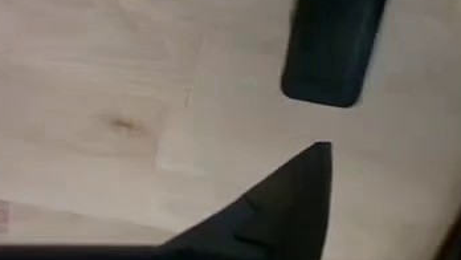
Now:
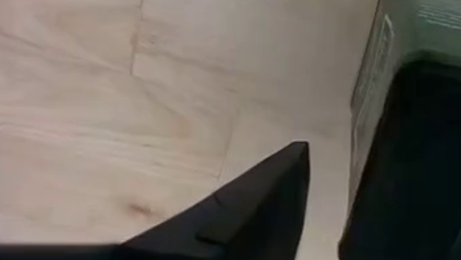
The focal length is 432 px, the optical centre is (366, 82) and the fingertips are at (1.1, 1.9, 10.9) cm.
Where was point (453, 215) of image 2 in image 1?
[346, 49]
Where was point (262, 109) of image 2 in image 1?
[221, 32]
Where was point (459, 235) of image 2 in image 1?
[350, 64]
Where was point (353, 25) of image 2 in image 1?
out of view
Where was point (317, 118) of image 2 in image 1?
[263, 39]
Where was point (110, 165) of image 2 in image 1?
[97, 86]
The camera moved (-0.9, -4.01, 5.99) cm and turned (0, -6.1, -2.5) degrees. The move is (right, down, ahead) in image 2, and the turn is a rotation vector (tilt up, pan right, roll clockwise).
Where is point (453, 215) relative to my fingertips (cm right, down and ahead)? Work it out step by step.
Match in image 1: (346, 49)
Lens distortion: small
With the camera's turn undone = (346, 49) rotated by (0, 6.1, 2.5) degrees = (393, 49)
Disparity in y = 49 − 215 = -166 px
Pixels from centre = 49 − 82 = -33 px
Depth = (focal length × move down − pixels from centre × move ahead) ÷ disparity = (432 × (-4.01) − (-33) × 5.99) ÷ (-166) = (-1732.32 − (-197.67)) ÷ (-166) = -1534.65 ÷ (-166) = 9.2 cm
Right of the camera = (x − centre x) × depth ÷ focal length = (453 − 366) × 9.2 ÷ 432 = 1.9 cm
Down from the camera = (y − centre y) × depth ÷ focal length = (215 − 82) × 9.2 ÷ 432 = 2.8 cm
Offset = (right, down, depth) − fingertips = (1.9, 2.8, 9.2) − (1.1, 1.9, 10.9) = (0.8, 0.9, -1.7) cm
Between the fingers? yes
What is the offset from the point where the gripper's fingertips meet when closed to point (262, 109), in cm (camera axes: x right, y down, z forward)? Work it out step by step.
Match in image 1: (221, 32)
Lens distortion: small
With the camera's turn undone = (221, 32) rotated by (0, 6.1, 2.5) degrees = (273, 28)
Disparity in y = 28 − 109 = -81 px
Pixels from centre = 28 − 82 = -54 px
Depth = (focal length × move down − pixels from centre × move ahead) ÷ disparity = (432 × (-4.01) − (-54) × 5.99) ÷ (-81) = (-1732.32 − (-323.46)) ÷ (-81) = -1408.86 ÷ (-81) = 17.4 cm
Right of the camera = (x − centre x) × depth ÷ focal length = (262 − 366) × 17.4 ÷ 432 = -4.2 cm
Down from the camera = (y − centre y) × depth ÷ focal length = (109 − 82) × 17.4 ÷ 432 = 1.1 cm
Offset = (right, down, depth) − fingertips = (-4.2, 1.1, 17.4) − (1.1, 1.9, 10.9) = (-5.3, -0.8, 6.5) cm
Between the fingers? no
